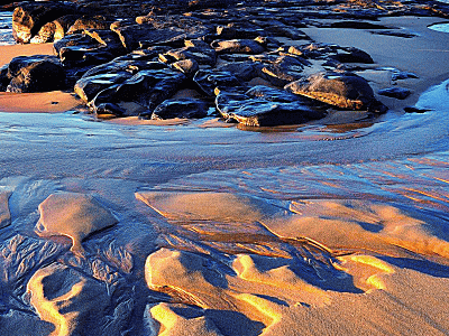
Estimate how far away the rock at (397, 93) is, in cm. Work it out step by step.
Opposite edges: (379, 89), (409, 96)
Real size: about 35.0 cm
Size in the image = sqrt((409 - 379)^2 + (96 - 89)^2) = 31 px
Focal length: about 500 px
Depth = focal length * real size / size in the image = 500 * 35.0 / 31 = 564.5 cm
